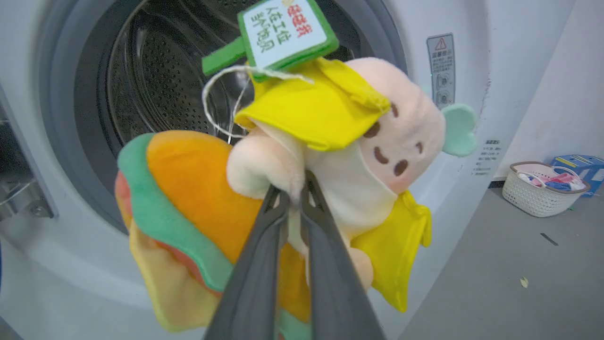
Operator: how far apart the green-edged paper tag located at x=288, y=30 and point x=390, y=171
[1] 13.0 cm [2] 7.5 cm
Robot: [2] 7.5 cm
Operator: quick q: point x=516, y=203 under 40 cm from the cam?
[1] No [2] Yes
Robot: [1] No
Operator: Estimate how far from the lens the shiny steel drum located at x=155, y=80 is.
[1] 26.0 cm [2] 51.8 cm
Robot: [2] 51.8 cm
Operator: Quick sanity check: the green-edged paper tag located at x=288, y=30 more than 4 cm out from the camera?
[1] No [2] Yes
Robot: [2] Yes
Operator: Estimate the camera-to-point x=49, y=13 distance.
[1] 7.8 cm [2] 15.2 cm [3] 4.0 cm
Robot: [2] 15.2 cm
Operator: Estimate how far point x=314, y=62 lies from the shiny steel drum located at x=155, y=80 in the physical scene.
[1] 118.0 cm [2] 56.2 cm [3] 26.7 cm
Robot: [2] 56.2 cm
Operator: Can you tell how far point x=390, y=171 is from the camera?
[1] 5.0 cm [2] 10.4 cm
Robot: [2] 10.4 cm
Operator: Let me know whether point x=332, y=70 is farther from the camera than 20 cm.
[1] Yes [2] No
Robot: [2] No
